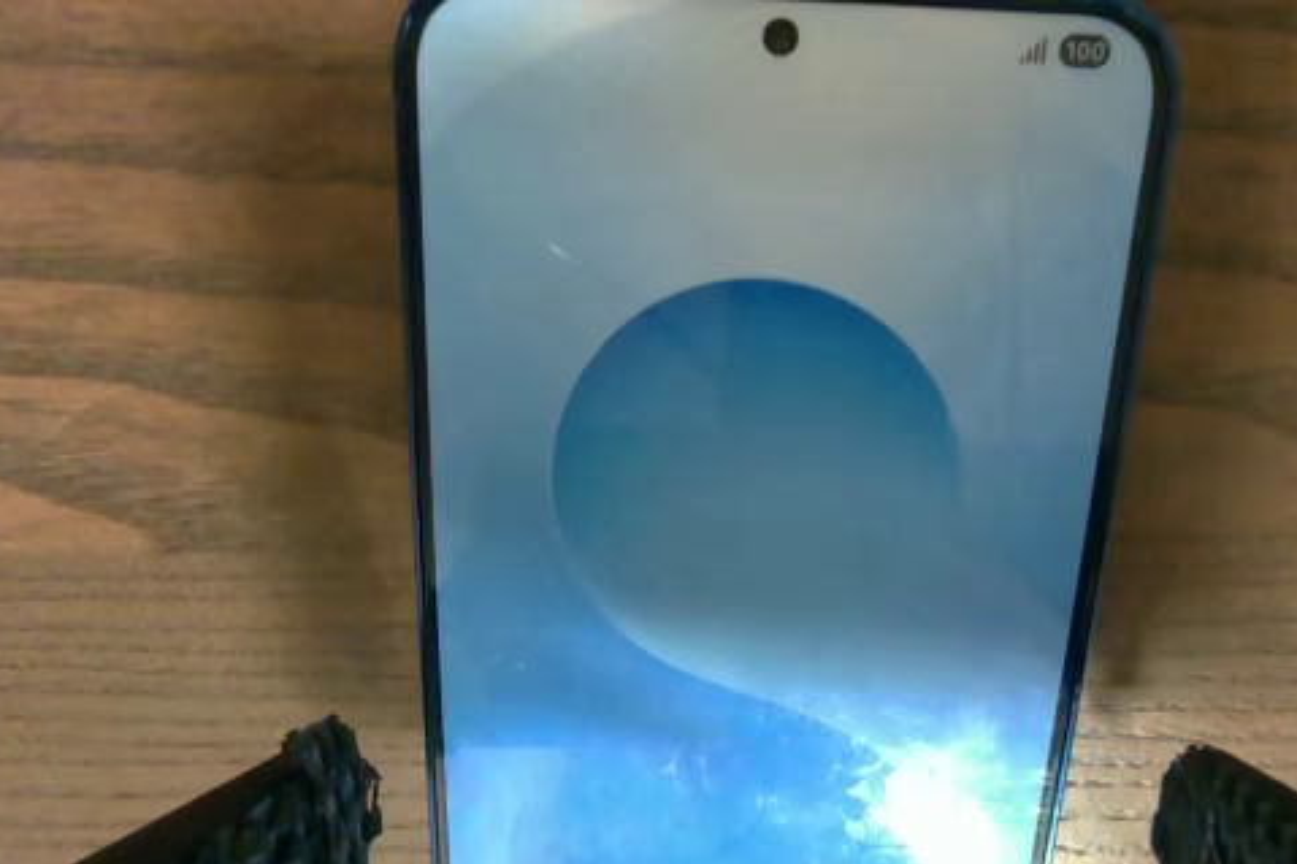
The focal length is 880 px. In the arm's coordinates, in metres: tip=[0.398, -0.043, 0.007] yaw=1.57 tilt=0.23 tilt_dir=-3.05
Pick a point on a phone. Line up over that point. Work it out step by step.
Phone: at (783, 488)
Spot straight below the gripper: (755, 764)
Offset right in the image ≈ 0.003 m
Offset up in the image ≈ 0.033 m
Image right, in the arm's axes = (cos(yaw), sin(yaw)) = (cos(1.57), sin(1.57)) = (0.001, 1.000)
Image up, in the arm's axes = (-sin(yaw), cos(yaw)) = (-1.000, 0.001)
Move = offset right × image right + offset up × image up = 0.003 × (0.001, 1.000) + 0.033 × (-1.000, 0.001) = (-0.033, 0.003) m
Goal = tip + move = (0.398, -0.043) + (-0.033, 0.003) = (0.365, -0.040) m
Distance to move = √((-0.033)² + 0.003²) = 0.033 m
Lined up before the move (within 0.02 m)? 0.033 ≥ 0.02, so no
